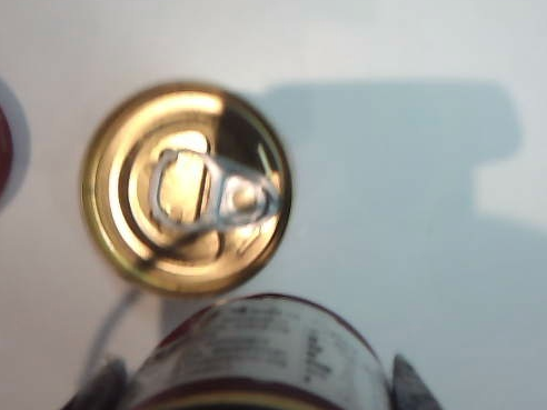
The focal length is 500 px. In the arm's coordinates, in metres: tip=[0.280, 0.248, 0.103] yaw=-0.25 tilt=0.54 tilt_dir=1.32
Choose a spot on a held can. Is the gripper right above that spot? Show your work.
Held can: pixel (255, 359)
Spot straight below the gripper: (259, 364)
Gap right in the image ≈ 0.002 m
Gap up in the image ≈ 0.009 m
Image right, in the arm's axes = (cos(yaw), sin(yaw)) = (cos(-0.25), sin(-0.25)) = (0.969, -0.247)
Image up, in the arm's axes = (-sin(yaw), cos(yaw)) = (0.247, 0.969)
Move = gap right · image right + gap up · image up = 0.002 · (0.969, -0.247) + 0.009 · (0.247, 0.969) = (0.004, 0.008) m
New position = tip + move = (0.280, 0.248) + (0.004, 0.008) = (0.284, 0.256) m
Length of the move = √(0.004² + 0.008²) = 0.009 m
Lined up (within 0.02 m)? 0.009 < 0.02, so yes
